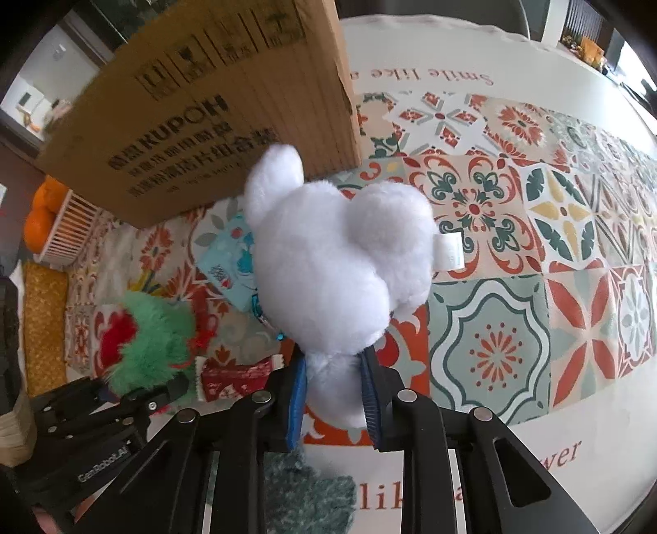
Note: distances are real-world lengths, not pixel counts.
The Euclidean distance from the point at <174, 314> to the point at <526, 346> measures 25 centimeters.
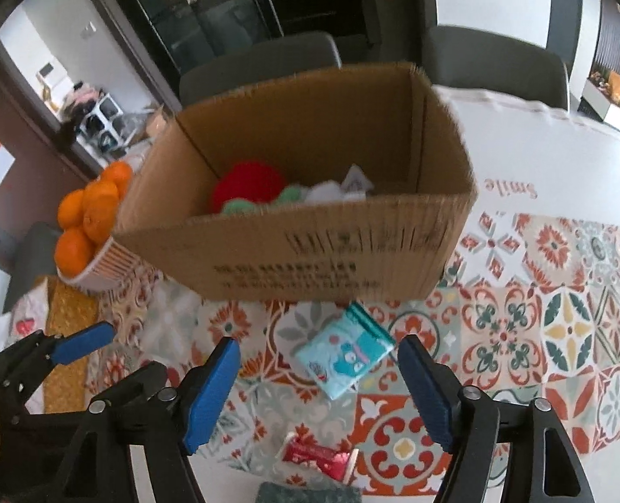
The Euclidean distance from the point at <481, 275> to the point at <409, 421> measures 16 centimeters.
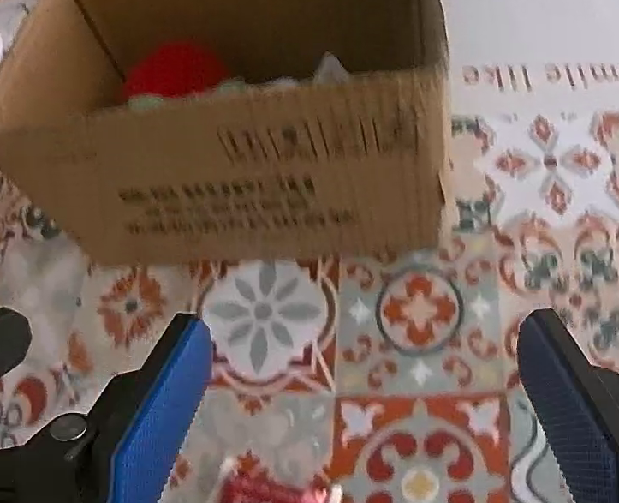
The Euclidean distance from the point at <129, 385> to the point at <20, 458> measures 3 centimeters.
